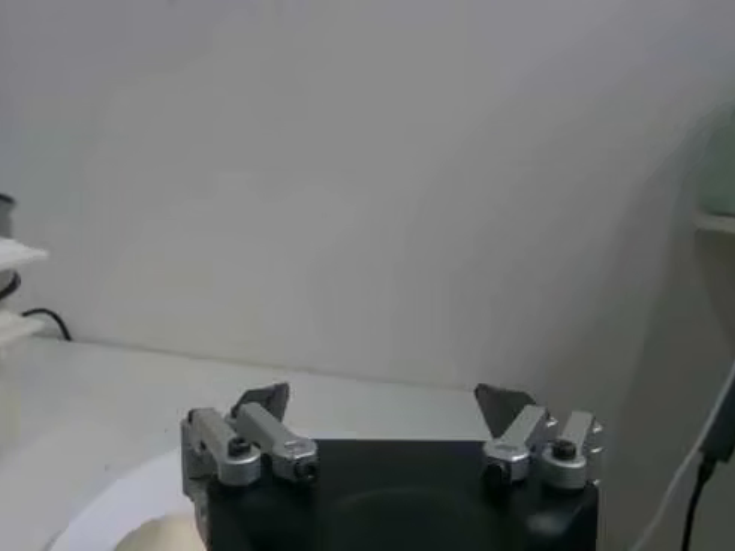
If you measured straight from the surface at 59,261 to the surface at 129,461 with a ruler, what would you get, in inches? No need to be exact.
approx 14 in

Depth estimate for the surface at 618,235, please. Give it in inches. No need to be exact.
24 in from the camera.

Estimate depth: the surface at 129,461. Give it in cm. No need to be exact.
Roughly 45 cm from the viewpoint.

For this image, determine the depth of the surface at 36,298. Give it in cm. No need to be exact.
67 cm.

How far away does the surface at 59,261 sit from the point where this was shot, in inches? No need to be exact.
About 26 in from the camera.

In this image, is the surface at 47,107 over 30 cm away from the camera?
Yes

